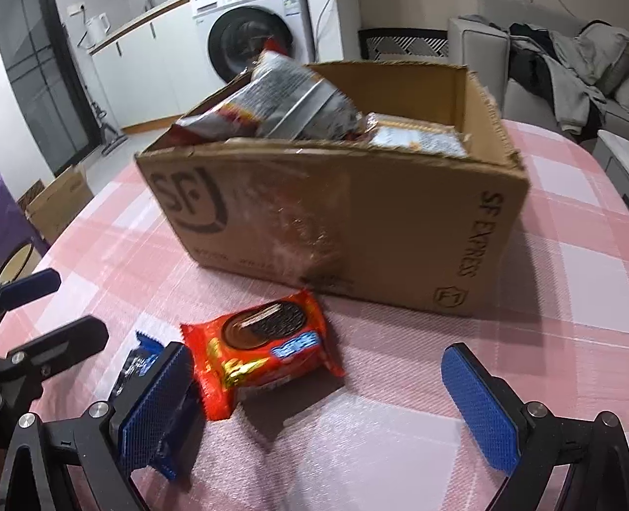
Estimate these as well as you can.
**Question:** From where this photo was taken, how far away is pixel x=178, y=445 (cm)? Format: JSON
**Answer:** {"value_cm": 13.5}

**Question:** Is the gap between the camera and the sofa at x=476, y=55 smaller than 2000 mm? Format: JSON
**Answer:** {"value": true}

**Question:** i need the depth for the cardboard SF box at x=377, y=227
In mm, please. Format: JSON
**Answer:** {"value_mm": 135}

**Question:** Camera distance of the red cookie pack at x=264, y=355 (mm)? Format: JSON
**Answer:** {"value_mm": 138}

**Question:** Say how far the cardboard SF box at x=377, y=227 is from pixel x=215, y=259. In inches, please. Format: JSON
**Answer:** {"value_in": 4.9}

